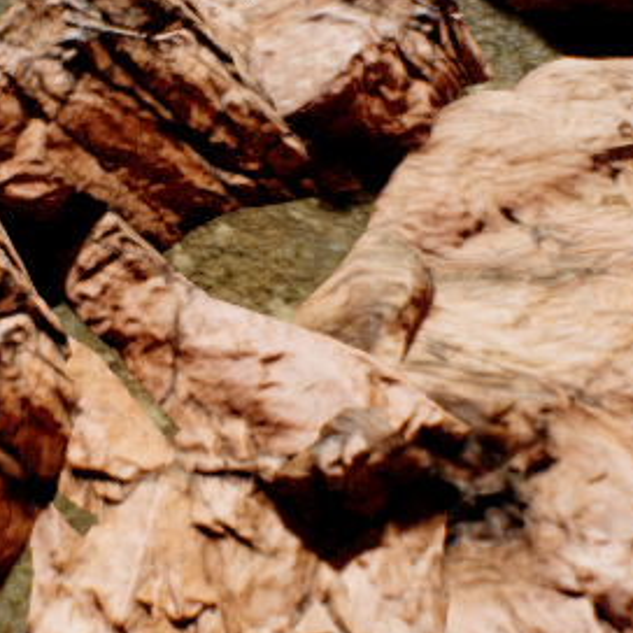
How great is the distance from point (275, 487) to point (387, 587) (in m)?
3.70

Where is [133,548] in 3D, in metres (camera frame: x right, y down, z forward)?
(-4.81, 5.96, 19.53)

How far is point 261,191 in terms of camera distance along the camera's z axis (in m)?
30.9

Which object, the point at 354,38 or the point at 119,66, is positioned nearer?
the point at 119,66

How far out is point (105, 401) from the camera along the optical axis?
22641 millimetres

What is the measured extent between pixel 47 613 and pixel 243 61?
2516 centimetres

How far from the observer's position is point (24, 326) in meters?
20.6

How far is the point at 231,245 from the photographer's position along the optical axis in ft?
94.7

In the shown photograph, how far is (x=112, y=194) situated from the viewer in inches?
1040

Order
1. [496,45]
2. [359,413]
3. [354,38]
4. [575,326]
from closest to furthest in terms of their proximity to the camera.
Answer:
[359,413]
[575,326]
[354,38]
[496,45]

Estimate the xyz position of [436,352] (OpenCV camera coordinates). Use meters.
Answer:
(3.59, 1.03, 25.75)

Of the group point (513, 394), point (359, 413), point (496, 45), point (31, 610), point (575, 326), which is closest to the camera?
point (31, 610)

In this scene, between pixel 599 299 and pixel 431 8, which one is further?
pixel 431 8

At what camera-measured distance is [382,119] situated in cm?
3408

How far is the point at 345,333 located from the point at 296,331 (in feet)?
5.28

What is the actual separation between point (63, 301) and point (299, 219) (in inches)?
416

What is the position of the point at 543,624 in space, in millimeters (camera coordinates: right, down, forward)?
(5260, 7465, 21219)

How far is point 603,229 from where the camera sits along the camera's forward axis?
103ft

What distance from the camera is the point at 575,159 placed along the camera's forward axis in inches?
1363

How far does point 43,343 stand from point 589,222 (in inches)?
870

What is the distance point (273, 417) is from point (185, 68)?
14.9 meters

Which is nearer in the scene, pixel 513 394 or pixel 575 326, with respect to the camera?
pixel 513 394

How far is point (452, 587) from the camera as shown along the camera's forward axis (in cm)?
2182
